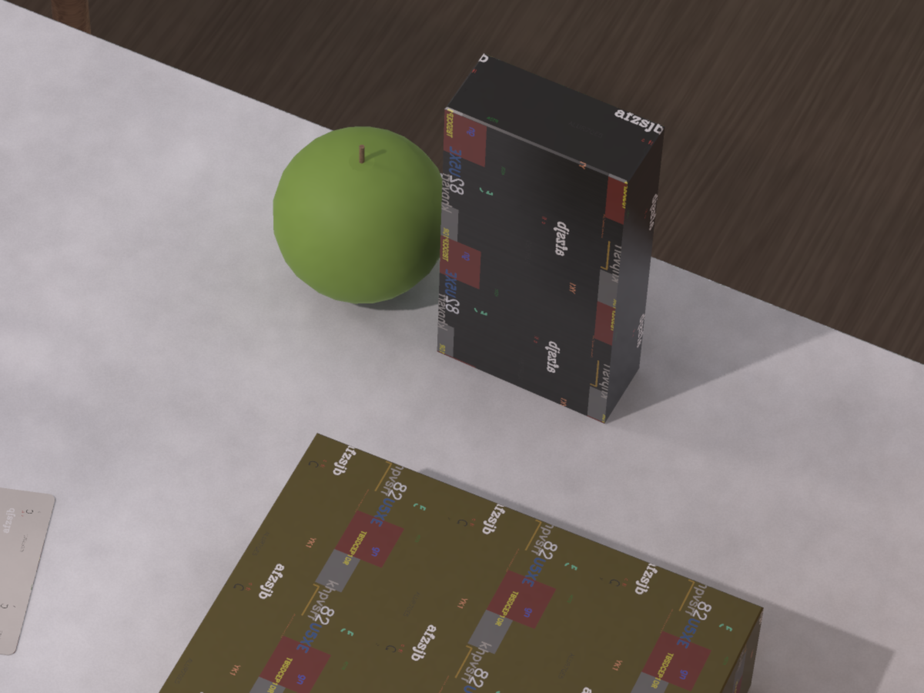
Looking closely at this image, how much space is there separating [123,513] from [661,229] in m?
1.324

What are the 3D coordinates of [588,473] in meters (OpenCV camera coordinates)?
(0.057, 0.057, 1.601)

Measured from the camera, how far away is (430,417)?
1.618 meters

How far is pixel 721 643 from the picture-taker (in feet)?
4.831

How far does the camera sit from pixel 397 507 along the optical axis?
4.955 feet

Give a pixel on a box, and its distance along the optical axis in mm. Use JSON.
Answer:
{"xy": [546, 236], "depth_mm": 1536}

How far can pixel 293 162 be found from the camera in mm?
1627

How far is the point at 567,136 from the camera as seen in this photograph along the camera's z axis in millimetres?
1497

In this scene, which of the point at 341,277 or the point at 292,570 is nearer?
the point at 292,570

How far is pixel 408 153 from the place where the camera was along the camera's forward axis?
1.622 m

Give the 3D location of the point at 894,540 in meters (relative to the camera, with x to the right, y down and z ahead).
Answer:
(0.193, 0.086, 1.582)

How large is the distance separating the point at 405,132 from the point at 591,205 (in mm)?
1416

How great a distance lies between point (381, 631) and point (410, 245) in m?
0.215

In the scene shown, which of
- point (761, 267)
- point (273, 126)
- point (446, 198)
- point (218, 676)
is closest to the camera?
point (218, 676)

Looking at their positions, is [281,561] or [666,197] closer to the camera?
[281,561]

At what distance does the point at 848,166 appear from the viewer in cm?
290.3

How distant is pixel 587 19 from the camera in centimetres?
299.6

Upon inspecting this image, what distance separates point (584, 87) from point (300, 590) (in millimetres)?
1509
